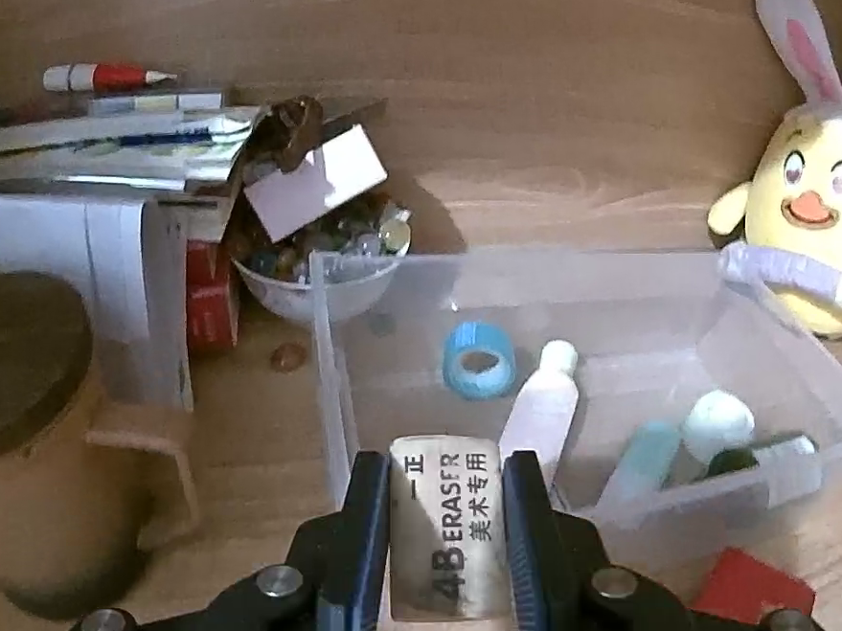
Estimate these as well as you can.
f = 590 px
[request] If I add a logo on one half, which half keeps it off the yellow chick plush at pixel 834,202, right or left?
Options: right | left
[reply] left
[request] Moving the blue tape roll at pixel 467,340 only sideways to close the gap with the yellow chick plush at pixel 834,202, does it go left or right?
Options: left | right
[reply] right
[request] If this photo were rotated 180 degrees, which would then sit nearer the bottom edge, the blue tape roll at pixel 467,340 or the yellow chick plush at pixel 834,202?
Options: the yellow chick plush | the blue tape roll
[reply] the yellow chick plush
